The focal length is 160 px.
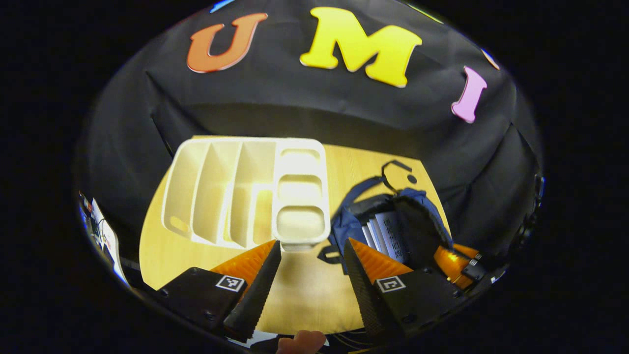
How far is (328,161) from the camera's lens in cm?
57.3

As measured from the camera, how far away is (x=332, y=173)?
53.9 cm

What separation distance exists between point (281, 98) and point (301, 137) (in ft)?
0.65

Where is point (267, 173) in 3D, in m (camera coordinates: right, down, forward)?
(-0.129, -0.017, 0.415)

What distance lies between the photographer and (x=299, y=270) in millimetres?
315

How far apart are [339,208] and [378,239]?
150 millimetres

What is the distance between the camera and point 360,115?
1.560 ft

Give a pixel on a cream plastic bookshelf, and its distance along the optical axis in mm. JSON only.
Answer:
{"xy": [245, 196], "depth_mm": 375}

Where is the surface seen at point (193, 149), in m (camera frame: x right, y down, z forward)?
(-0.299, -0.083, 0.297)

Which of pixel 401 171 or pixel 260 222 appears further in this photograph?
pixel 401 171

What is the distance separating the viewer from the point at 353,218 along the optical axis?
396mm

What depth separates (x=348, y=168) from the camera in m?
0.57

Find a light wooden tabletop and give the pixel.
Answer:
(304,300)

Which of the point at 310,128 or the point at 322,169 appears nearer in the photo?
the point at 322,169

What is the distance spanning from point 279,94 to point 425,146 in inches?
25.57

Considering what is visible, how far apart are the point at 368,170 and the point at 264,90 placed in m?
0.49

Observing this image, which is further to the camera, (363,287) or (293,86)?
(293,86)

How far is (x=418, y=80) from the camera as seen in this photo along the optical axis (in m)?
0.32

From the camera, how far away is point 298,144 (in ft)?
1.07
